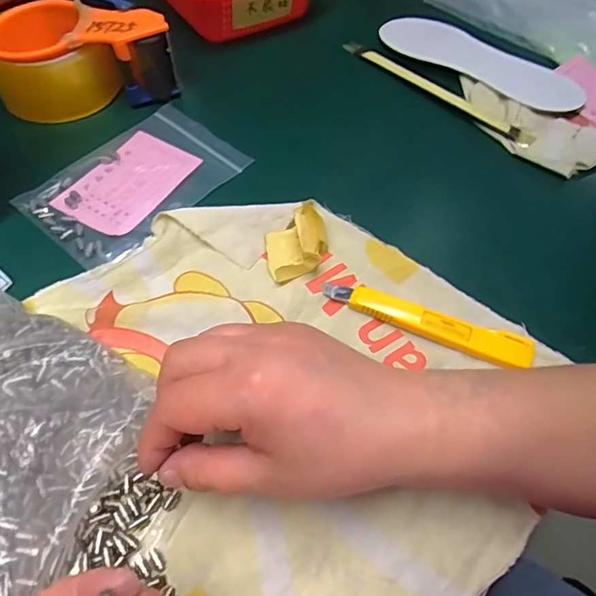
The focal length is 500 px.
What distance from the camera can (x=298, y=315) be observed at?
319 mm

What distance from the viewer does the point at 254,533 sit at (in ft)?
0.822

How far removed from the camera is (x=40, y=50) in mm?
393

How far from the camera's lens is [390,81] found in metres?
0.485

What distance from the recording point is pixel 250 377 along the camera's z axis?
0.659 ft

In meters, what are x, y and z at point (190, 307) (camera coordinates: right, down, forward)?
(-0.067, 0.006, 0.315)

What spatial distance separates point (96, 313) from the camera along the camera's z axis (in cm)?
31.6

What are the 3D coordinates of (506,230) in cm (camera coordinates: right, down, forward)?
(19.9, -6.4, 47.8)

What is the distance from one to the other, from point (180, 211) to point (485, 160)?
0.276 meters

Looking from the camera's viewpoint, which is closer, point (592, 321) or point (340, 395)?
point (340, 395)

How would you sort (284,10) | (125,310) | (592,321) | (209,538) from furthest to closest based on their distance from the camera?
1. (284,10)
2. (592,321)
3. (125,310)
4. (209,538)

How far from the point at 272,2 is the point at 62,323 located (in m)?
0.370

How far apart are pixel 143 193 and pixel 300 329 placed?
0.206 m

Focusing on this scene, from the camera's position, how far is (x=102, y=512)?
0.252 metres

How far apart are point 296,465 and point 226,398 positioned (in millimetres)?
39

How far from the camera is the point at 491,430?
0.710ft

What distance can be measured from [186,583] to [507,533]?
0.159m

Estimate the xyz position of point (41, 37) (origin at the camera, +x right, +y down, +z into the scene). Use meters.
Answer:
(-0.203, -0.206, 0.398)

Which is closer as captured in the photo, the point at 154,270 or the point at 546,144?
the point at 154,270

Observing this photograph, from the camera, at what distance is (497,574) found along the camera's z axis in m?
0.243

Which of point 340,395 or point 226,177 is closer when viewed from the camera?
point 340,395

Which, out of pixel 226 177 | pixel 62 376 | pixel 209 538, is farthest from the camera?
pixel 226 177
